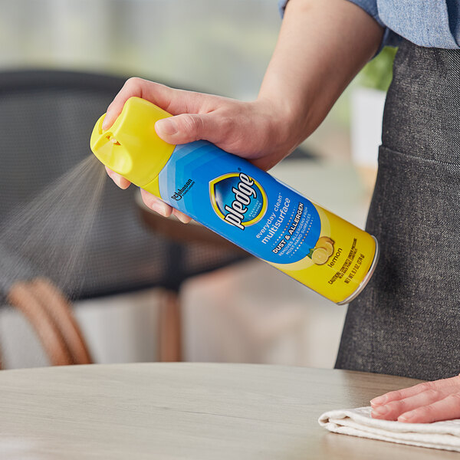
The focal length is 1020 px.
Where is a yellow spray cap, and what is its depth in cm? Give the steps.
Pixel: (133, 143)
Edge pixels: (126, 100), (142, 187)
Size in pixels = √((142 − 126)² + (187 − 100)²) = 88 px
Actual size ≈ 6.0 cm
Depth = focal length × actual size ÷ size in pixels = 1020 × 6.0 ÷ 88 = 69.5 cm
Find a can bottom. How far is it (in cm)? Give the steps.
Pixel: (366, 277)
Edge pixels: (343, 304), (378, 241)
Size in pixels = √((378 − 343)² + (304 − 241)²) = 72 px
Actual size ≈ 5.3 cm
Depth = focal length × actual size ÷ size in pixels = 1020 × 5.3 ÷ 72 = 75.1 cm
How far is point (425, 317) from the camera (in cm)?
75.4
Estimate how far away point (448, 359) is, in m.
0.744
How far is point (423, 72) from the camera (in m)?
0.749
